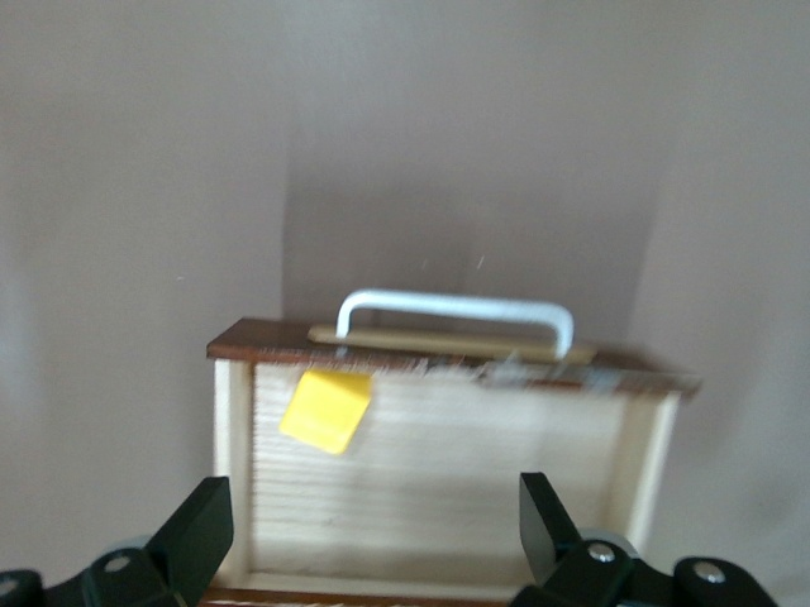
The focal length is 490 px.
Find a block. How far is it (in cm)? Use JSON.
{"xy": [327, 409], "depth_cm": 33.9}
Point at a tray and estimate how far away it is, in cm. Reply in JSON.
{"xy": [444, 493], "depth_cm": 42.6}
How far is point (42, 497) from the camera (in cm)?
53.2
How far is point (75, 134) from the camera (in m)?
0.432
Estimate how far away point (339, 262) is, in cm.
47.0
